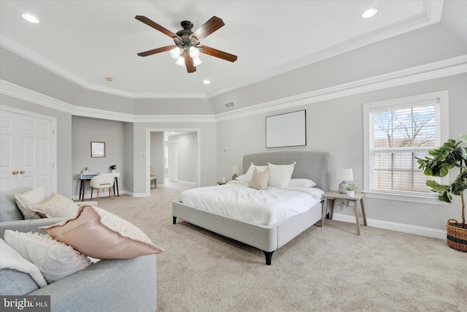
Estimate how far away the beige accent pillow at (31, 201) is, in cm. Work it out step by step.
Edges: (33, 188), (33, 219)
Real size ~ 27.8 cm
Size in the image = 219 - 188 = 31 px
Focal length ~ 200 px
Depth = focal length * real size / size in the image = 200 * 27.8 / 31 = 179.4 cm
